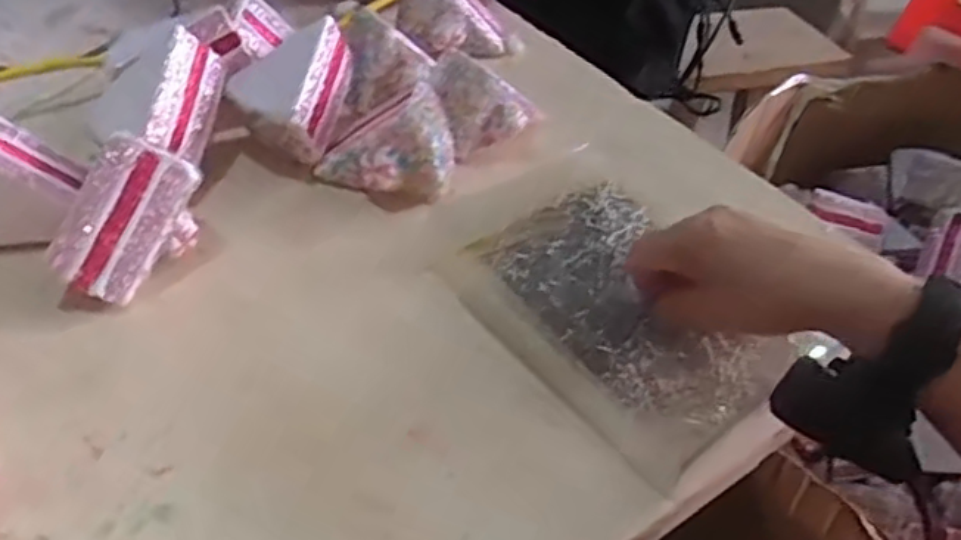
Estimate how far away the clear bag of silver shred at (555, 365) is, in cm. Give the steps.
Opposite edges: (563, 155), (665, 492)
Real size ≈ 21.9 cm
Apparent size = sqrt((665 - 563)^2 + (492 - 155)^2) = 352 px
Focal length ≈ 870 px
Depth = focal length * real size / apparent size = 870 * 21.9 / 352 = 54.1 cm
